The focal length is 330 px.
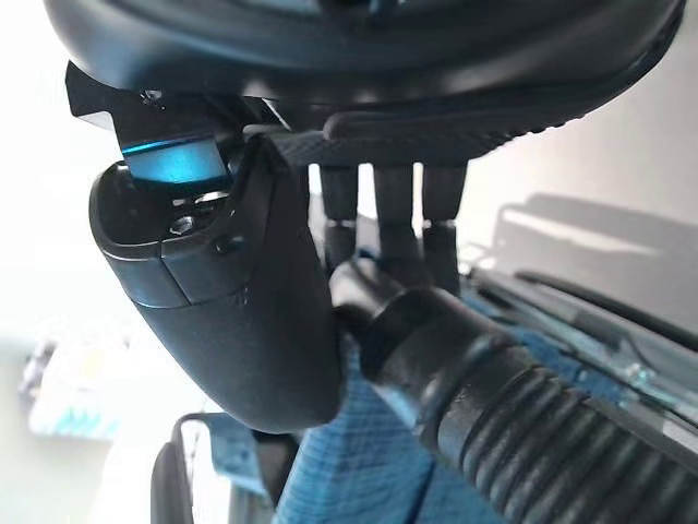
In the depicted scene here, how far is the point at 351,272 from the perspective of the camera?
0.335ft

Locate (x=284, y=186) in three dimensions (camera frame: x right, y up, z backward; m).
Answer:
(-0.014, 0.018, -0.070)

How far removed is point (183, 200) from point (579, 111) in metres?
0.084

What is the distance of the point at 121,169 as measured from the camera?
0.213ft

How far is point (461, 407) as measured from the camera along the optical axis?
69 mm

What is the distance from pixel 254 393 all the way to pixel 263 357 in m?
0.012

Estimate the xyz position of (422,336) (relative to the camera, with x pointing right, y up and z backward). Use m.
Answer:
(0.018, -0.015, -0.079)

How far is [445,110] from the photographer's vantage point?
65mm

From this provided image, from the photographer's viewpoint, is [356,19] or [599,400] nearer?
[356,19]

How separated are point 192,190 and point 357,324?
52 mm

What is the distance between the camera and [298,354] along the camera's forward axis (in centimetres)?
8.0

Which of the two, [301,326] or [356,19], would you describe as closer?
[356,19]

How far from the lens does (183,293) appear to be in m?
0.062

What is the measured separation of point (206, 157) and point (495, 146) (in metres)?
0.077

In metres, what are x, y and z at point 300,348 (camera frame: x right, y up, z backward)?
(-0.012, -0.018, -0.080)

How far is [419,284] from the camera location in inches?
4.21

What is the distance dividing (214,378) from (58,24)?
6.9 centimetres

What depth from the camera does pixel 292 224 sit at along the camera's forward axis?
7.3 centimetres

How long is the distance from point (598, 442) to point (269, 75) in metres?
0.087

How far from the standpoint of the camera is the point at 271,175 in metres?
0.066
